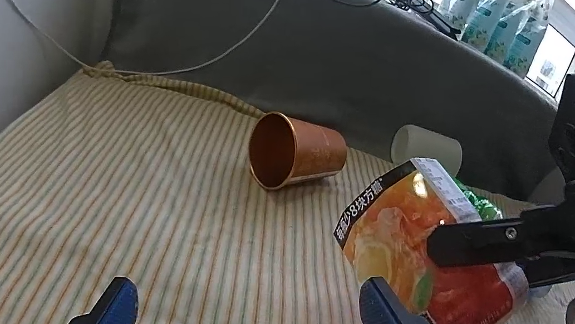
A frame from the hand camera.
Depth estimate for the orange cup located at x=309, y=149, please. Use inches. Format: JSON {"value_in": 12.0}
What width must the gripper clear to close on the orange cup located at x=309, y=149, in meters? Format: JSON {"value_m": 0.061}
